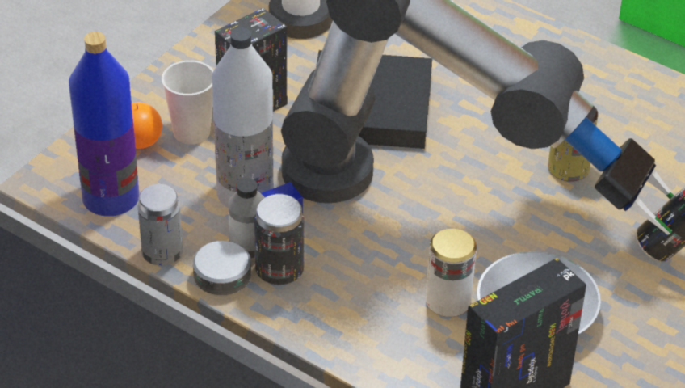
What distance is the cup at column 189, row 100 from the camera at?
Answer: 8.9 ft
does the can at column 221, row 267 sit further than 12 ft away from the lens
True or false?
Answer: false
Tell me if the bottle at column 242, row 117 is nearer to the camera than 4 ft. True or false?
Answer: false
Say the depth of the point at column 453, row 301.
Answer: 8.2 ft
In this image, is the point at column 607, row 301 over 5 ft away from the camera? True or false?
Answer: true
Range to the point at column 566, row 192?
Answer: 8.9 ft
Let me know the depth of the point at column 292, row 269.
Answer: 8.4 ft
